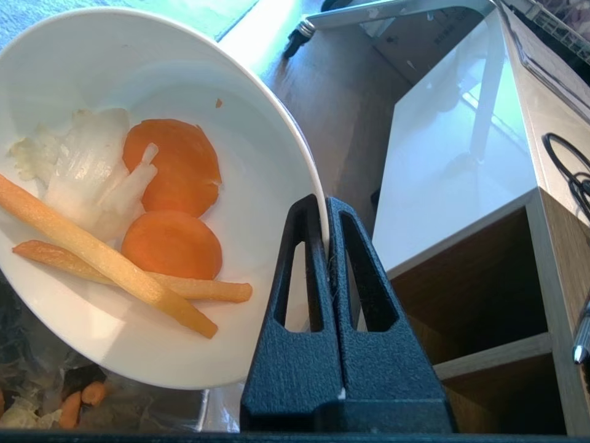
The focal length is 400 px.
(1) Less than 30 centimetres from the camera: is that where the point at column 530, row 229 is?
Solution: no
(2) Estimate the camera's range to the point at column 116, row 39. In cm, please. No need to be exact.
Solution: 11
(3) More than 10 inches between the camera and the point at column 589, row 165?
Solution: yes
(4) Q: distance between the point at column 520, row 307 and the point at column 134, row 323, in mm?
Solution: 569
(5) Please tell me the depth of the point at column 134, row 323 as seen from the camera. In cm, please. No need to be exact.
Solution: 16
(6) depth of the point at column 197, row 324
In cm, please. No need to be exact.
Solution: 15
